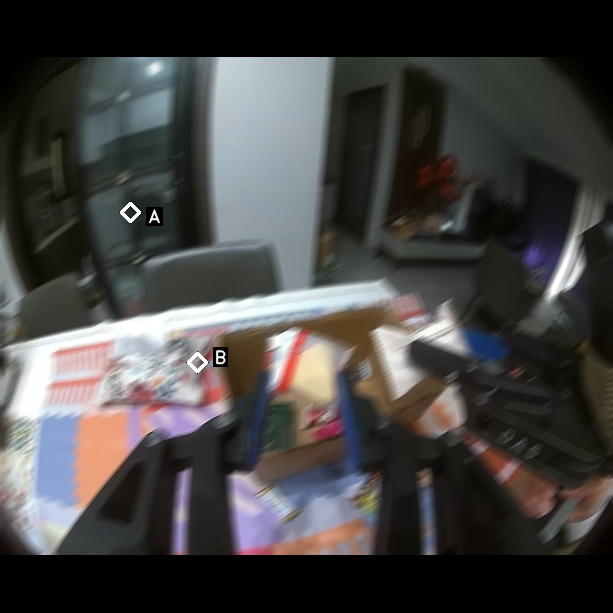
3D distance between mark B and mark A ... 121 centimetres
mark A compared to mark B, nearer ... mark B
